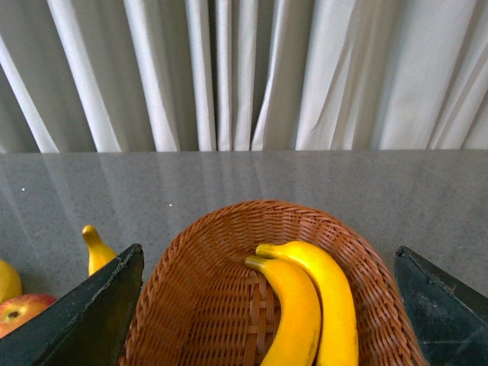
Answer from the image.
<question>If the apple at 17,310 started tipping sideways toward the banana at 295,342, which side of the apple at 17,310, right or left as the camera sees it, would need a brace?</question>
<answer>Right</answer>
<question>Suppose the apple at 17,310 gets carried past the banana at 295,342 to its far side. Would it go left or right across the image?</question>
<answer>Right</answer>
